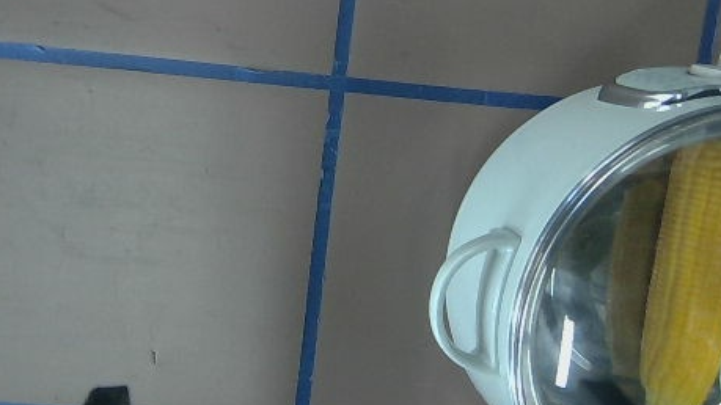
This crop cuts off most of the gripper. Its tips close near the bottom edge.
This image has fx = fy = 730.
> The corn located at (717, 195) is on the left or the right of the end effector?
right
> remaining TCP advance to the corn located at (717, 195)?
approx. 23.6 cm
